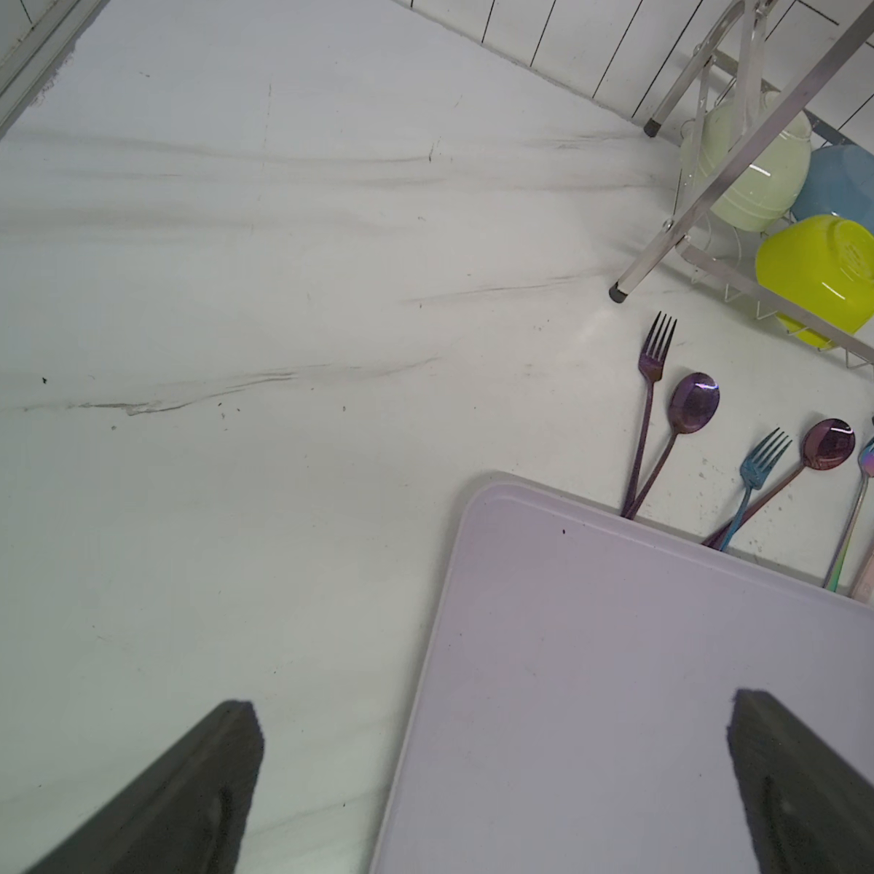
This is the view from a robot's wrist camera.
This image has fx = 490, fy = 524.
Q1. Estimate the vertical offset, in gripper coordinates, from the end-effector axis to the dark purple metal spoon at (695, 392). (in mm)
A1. down by 64mm

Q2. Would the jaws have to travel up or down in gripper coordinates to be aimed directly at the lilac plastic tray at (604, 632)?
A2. down

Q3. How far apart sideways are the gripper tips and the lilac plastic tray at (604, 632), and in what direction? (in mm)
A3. right by 98mm

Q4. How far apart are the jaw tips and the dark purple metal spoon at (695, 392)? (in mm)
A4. about 370mm

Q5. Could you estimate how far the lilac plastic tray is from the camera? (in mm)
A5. about 332mm

